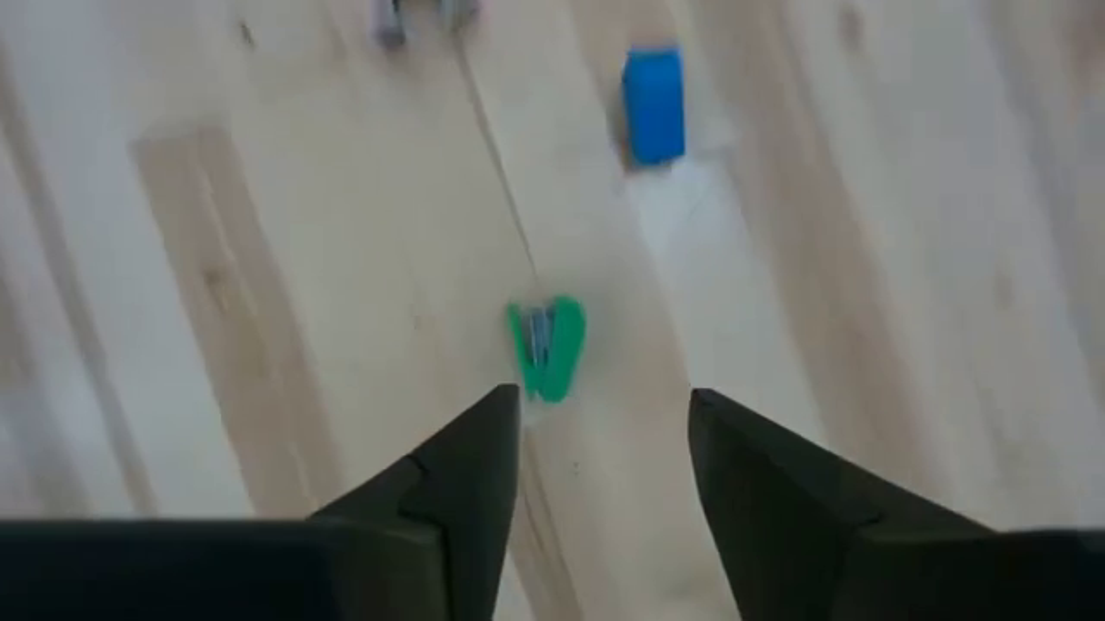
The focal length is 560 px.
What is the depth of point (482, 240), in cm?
21.5
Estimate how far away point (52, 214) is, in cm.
21.2
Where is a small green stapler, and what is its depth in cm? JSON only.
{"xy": [548, 351], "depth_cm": 20.2}
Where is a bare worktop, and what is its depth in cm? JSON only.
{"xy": [259, 259], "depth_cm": 21.4}
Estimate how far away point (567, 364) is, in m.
0.203
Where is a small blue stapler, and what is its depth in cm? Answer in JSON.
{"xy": [653, 104], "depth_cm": 19.5}
